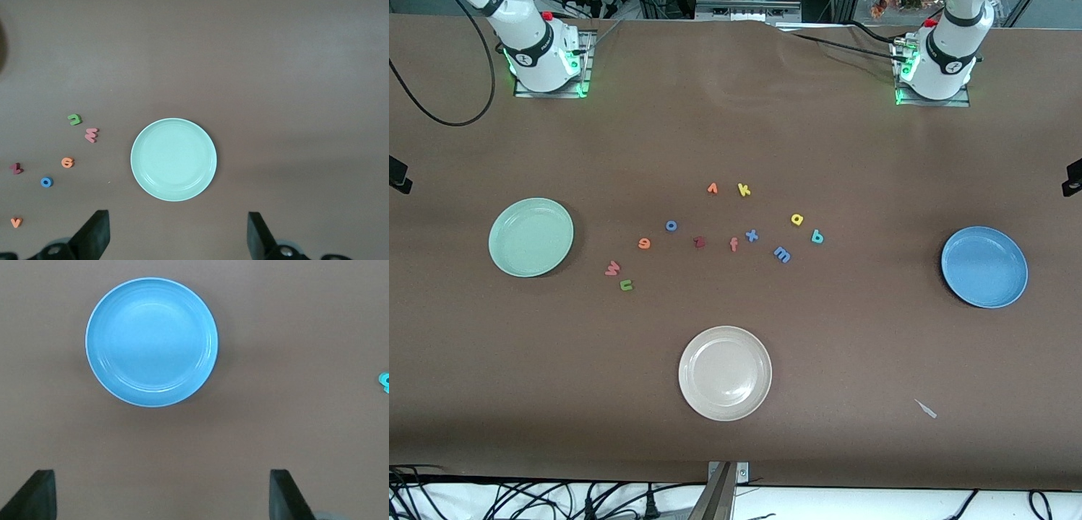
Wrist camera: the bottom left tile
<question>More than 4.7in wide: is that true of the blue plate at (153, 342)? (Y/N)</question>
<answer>Y</answer>
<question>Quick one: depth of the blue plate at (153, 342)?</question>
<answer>From the viewpoint of this photo, the blue plate at (153, 342) is 56.1cm away.</answer>
